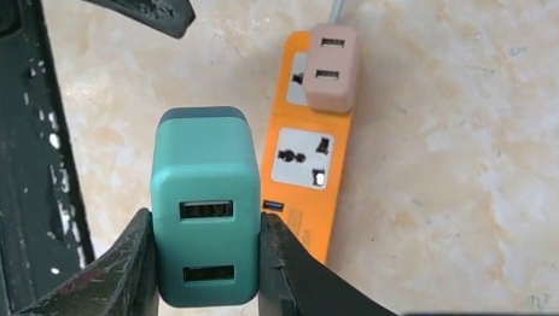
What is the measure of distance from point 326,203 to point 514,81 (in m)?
0.144

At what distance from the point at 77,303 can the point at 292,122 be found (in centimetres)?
25.1

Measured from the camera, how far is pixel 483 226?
331 millimetres

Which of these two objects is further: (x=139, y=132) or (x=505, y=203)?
(x=139, y=132)

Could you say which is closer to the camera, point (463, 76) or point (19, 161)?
point (463, 76)

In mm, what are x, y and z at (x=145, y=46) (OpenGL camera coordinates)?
(-100, 83, -378)

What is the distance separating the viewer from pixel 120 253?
0.342 feet

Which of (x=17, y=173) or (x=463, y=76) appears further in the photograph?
(x=17, y=173)

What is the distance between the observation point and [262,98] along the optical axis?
36.1 cm

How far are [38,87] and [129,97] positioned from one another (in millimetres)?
76

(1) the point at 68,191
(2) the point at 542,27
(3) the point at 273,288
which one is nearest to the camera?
(3) the point at 273,288

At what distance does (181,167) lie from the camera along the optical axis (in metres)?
0.116

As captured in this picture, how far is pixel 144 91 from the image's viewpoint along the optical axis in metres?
0.373

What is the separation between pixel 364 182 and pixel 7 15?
30.0 centimetres

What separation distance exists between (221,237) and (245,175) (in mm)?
16

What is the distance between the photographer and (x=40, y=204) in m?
0.368

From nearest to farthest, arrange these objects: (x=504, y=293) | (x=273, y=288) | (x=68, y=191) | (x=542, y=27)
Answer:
(x=273, y=288), (x=504, y=293), (x=542, y=27), (x=68, y=191)

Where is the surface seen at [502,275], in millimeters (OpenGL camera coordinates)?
(132, -70, -325)

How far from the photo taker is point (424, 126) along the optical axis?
34.4cm

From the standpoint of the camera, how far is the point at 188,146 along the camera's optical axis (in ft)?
0.405

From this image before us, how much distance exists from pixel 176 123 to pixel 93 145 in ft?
0.857

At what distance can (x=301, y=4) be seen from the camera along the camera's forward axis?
36.7cm

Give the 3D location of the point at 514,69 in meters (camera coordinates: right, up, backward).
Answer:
(0.148, 0.056, -0.342)
